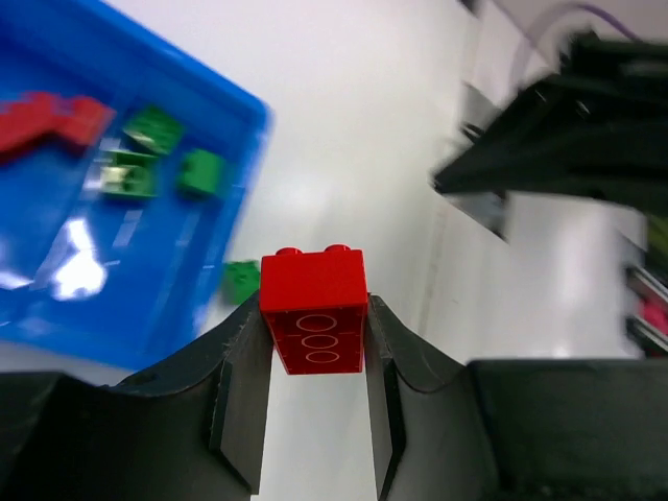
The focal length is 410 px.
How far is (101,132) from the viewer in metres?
0.291

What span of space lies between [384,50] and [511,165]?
36.7cm

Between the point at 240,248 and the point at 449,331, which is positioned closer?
the point at 240,248

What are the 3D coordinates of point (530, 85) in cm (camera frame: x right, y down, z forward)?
(10.8, -9.3, 22.7)

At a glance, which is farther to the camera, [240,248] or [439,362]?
[240,248]

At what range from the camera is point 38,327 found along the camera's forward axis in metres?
0.214

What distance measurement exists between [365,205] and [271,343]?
0.328 meters

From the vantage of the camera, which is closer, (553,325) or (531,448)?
(531,448)

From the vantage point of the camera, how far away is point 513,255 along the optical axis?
59.5 cm

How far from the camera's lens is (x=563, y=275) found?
0.671 meters

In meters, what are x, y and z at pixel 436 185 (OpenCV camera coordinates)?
(0.058, -0.038, 0.238)

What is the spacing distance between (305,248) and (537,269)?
410mm

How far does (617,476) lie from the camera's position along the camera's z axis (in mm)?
29

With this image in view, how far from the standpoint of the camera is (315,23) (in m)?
0.452

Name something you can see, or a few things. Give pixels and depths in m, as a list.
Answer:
- red brick (313, 287): 0.126 m

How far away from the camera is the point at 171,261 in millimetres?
320

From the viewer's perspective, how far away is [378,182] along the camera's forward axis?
46.8cm

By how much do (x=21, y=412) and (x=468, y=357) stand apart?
51.9 cm
